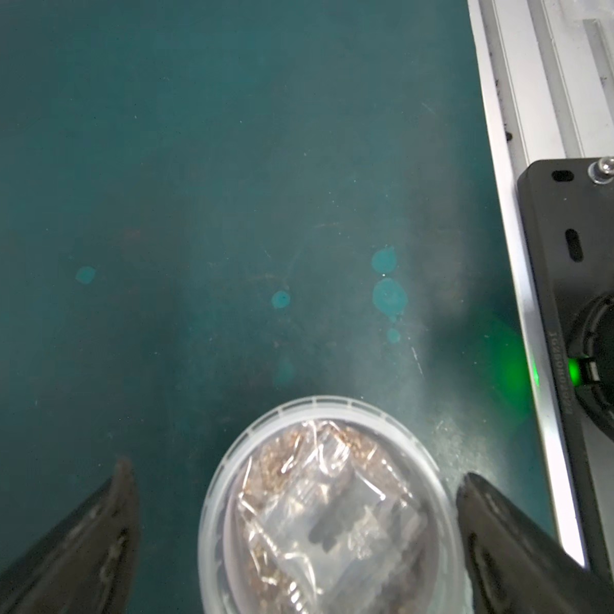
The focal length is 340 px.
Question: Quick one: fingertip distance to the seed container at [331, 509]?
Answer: Distance from the claw tips to the seed container at [331, 509] is estimated at 1.0 cm.

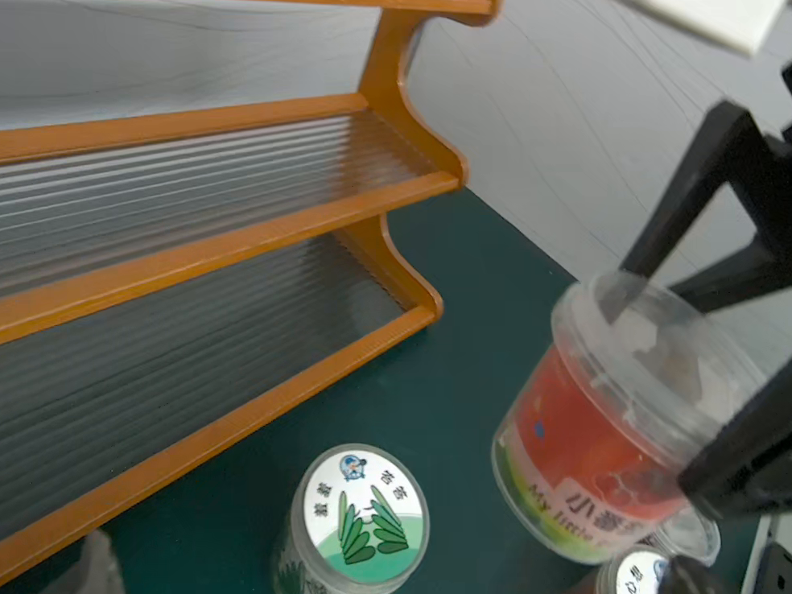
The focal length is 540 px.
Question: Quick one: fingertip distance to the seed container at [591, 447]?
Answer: Distance from the claw tips to the seed container at [591, 447] is estimated at 7.3 cm.

